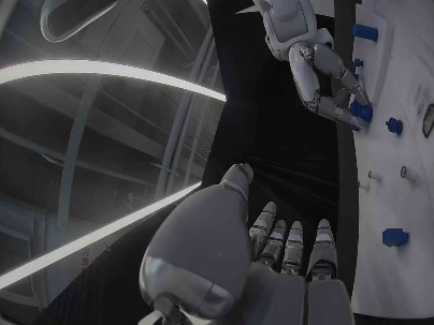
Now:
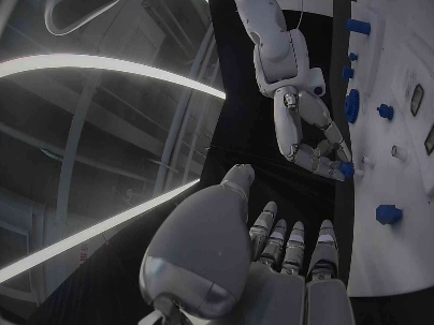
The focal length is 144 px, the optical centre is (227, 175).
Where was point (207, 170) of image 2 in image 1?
[209, 173]
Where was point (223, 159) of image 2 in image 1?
[224, 162]
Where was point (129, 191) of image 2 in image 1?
[130, 195]
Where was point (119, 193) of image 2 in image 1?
[121, 197]
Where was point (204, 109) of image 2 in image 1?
[205, 112]
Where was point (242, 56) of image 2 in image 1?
[242, 58]
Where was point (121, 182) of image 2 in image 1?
[123, 187]
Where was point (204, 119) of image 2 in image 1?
[205, 122]
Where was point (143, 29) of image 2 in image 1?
[142, 33]
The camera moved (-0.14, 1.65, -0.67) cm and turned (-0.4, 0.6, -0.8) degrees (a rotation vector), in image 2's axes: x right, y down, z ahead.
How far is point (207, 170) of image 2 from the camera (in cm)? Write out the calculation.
In image 1: (209, 173)
Lens distortion: small
Without the rotation = (209, 173) rotated by (0.4, -0.6, 0.8) degrees = (208, 172)
Parallax in y = 172 - 170 = 2 px, too small to triangulate
Estimated depth ~ 151.2 cm
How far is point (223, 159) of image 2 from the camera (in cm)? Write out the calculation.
In image 1: (224, 162)
Lens distortion: small
Without the rotation = (224, 162) rotated by (0.4, -0.6, 0.8) degrees = (223, 161)
Parallax in y = 161 - 159 = 2 px, too small to triangulate
Estimated depth ~ 146.9 cm
